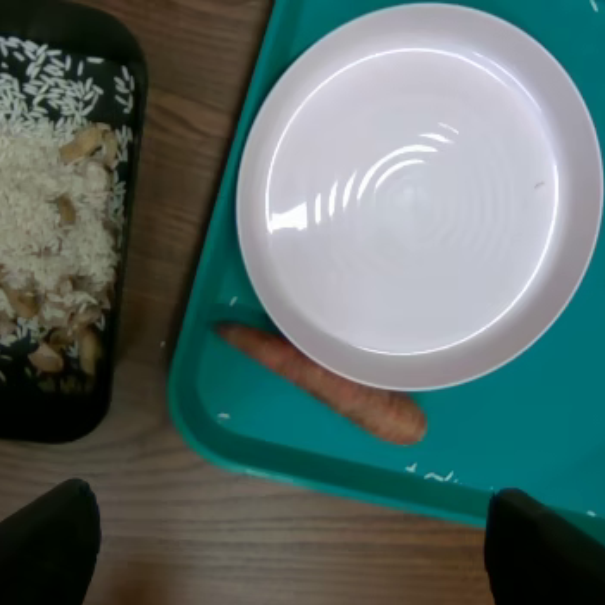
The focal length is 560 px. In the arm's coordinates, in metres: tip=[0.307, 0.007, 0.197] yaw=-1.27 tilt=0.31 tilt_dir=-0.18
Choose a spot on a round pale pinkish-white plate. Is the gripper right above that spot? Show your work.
Round pale pinkish-white plate: at (421, 195)
Where the gripper would land: (236, 306)
Offset right in the image ≈ 0.096 m
Offset up in the image ≈ 0.058 m
Image right, in the arm's axes = (cos(yaw), sin(yaw)) = (cos(-1.27), sin(-1.27)) = (0.296, -0.955)
Image up, in the arm's axes = (-sin(yaw), cos(yaw)) = (0.955, 0.296)
Move = offset right × image right + offset up × image up = 0.096 × (0.296, -0.955) + 0.058 × (0.955, 0.296) = (0.084, -0.075) m
Goal = tip + move = (0.307, 0.007) + (0.084, -0.075) = (0.391, -0.068) m
Distance to move = √(0.084² + (-0.075)²) = 0.113 m
Lined up (within 0.02 m)? 0.113 ≥ 0.02, so no
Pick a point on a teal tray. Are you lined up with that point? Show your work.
Teal tray: at (593, 424)
Where the gripper would land: (236, 306)
Offset right in the image ≈ 0.213 m
Offset up in the image ≈ -0.075 m
Image right, in the arm's axes = (cos(yaw), sin(yaw)) = (cos(-1.27), sin(-1.27)) = (0.296, -0.955)
Image up, in the arm's axes = (-sin(yaw), cos(yaw)) = (0.955, 0.296)
Move = offset right × image right + offset up × image up = 0.213 × (0.296, -0.955) + (-0.075) × (0.955, 0.296) = (-0.009, -0.226) m
Goal = tip + move = (0.307, 0.007) + (-0.009, -0.226) = (0.298, -0.219) m
Distance to move = √((-0.009)² + (-0.226)²) = 0.226 m
Lined up (within 0.02 m)? 0.226 ≥ 0.02, so no
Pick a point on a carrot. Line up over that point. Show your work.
Carrot: at (383, 411)
Where the gripper would land: (236, 306)
Offset right in the image ≈ 0.075 m
Offset up in the image ≈ -0.052 m
Image right, in the arm's axes = (cos(yaw), sin(yaw)) = (cos(-1.27), sin(-1.27)) = (0.296, -0.955)
Image up, in the arm's axes = (-sin(yaw), cos(yaw)) = (0.955, 0.296)
Move = offset right × image right + offset up × image up = 0.075 × (0.296, -0.955) + (-0.052) × (0.955, 0.296) = (-0.027, -0.087) m
Goal = tip + move = (0.307, 0.007) + (-0.027, -0.087) = (0.280, -0.080) m
Distance to move = √((-0.027)² + (-0.087)²) = 0.091 m
Lined up before moving (within 0.02 m)? 0.091 ≥ 0.02, so no
